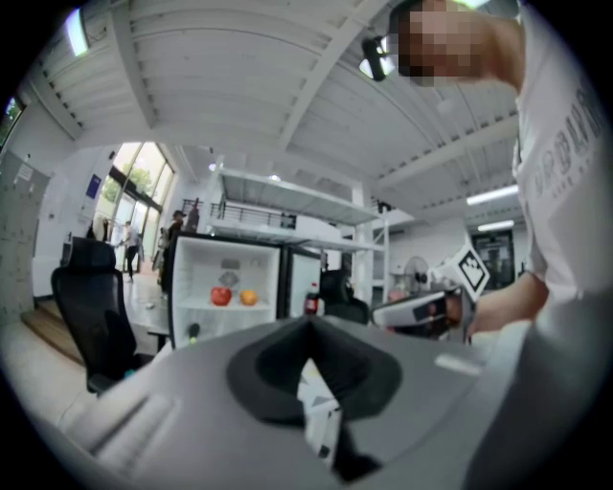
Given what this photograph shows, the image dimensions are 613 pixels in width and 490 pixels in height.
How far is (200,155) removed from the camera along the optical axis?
12.380 ft

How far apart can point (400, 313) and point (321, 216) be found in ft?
6.179

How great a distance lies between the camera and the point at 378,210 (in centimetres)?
442.8

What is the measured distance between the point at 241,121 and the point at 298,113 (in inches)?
31.69

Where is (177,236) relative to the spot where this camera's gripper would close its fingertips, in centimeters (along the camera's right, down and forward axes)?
(-45.6, -8.1, 28.8)

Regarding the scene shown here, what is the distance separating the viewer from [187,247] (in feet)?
1.538

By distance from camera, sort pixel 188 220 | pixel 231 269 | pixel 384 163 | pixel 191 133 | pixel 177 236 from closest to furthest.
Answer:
pixel 177 236
pixel 231 269
pixel 188 220
pixel 191 133
pixel 384 163

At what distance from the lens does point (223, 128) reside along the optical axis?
1.437 metres

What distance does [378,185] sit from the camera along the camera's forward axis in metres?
2.480

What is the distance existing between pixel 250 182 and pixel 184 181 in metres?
6.193

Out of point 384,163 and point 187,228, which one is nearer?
point 187,228

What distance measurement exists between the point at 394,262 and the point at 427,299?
5.662 metres

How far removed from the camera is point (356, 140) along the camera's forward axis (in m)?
1.705

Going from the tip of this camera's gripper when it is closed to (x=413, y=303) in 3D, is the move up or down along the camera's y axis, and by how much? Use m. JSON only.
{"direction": "down", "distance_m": 0.021}

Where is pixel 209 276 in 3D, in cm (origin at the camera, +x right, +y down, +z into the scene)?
(-46.6, 14.8, 60.0)

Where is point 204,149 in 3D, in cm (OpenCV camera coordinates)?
(-331.4, -306.7, 355.0)

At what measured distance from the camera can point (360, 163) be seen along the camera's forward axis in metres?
2.156

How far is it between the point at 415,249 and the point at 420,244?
0.846 ft

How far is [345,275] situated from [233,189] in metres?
1.307

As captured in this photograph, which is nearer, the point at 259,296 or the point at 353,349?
the point at 353,349

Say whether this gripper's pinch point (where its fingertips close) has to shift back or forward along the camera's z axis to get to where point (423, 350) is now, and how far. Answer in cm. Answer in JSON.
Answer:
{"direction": "back", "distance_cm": 6.7}

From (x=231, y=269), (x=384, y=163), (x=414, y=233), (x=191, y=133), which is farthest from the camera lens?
(x=414, y=233)

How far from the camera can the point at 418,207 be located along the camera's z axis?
3210mm

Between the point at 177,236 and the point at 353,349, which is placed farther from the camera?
the point at 177,236

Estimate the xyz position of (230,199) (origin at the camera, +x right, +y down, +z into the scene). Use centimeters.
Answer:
(-88.7, -52.3, 150.0)

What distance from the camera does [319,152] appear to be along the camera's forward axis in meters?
1.993

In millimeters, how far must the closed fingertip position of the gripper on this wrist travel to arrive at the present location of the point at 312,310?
603
